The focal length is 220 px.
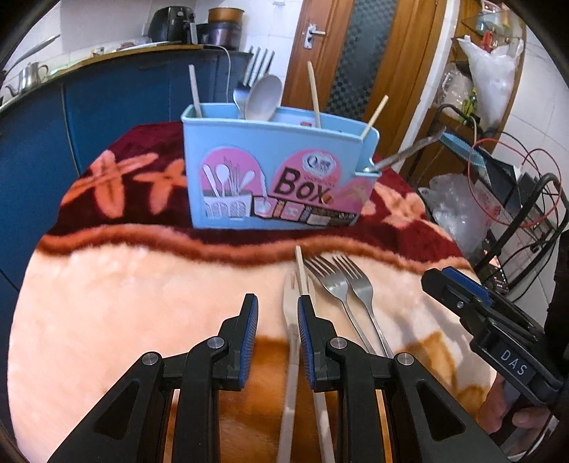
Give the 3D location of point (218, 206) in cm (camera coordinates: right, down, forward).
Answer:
(-5.5, -3.3, 18.8)

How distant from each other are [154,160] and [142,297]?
22.1cm

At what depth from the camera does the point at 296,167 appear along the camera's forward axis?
0.557 ft

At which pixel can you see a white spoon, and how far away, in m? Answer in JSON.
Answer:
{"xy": [263, 98], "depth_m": 0.165}

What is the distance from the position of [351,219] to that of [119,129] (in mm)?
748

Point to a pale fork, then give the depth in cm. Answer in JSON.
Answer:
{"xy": [290, 321], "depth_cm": 14.9}

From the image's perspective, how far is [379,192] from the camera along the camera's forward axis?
307 mm

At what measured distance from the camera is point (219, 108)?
0.562ft

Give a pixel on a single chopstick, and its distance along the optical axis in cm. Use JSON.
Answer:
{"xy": [302, 271], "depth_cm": 17.6}

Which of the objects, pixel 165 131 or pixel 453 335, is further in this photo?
pixel 165 131

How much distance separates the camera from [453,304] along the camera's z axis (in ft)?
0.353

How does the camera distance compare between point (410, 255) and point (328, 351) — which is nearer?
point (328, 351)

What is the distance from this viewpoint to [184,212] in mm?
213

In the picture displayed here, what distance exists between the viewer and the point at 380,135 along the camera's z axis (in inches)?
48.10

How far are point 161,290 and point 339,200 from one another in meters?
0.179

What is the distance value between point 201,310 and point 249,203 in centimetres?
9.8

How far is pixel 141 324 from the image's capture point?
0.414 ft

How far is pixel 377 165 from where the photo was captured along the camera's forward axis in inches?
7.78

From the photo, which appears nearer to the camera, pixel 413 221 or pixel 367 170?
pixel 367 170

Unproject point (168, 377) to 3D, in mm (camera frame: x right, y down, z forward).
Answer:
(-40, 48, 61)
